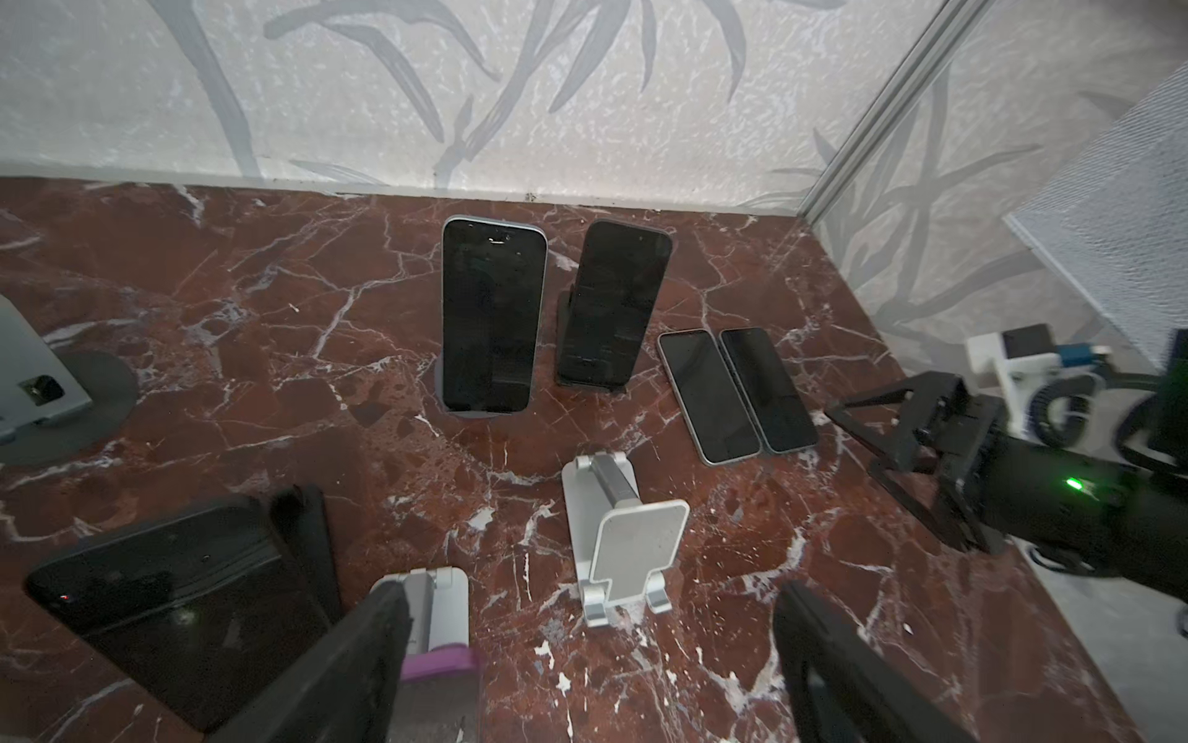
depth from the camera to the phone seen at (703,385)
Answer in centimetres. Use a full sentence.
The range from the camera to the phone seen at (703,385) is 45.1 centimetres.
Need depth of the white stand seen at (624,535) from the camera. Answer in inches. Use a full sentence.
The camera sees the white stand seen at (624,535) at a depth of 11.0 inches.
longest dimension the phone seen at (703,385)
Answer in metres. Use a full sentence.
Taking its longest dimension, the phone seen at (703,385) measures about 0.147 metres.
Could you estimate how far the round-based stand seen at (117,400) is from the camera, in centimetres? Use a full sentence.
The depth of the round-based stand seen at (117,400) is 31.6 centimetres.
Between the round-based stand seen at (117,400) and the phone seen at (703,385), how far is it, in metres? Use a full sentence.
As the crow flies, the phone seen at (703,385) to the round-based stand seen at (117,400) is 0.499 metres.
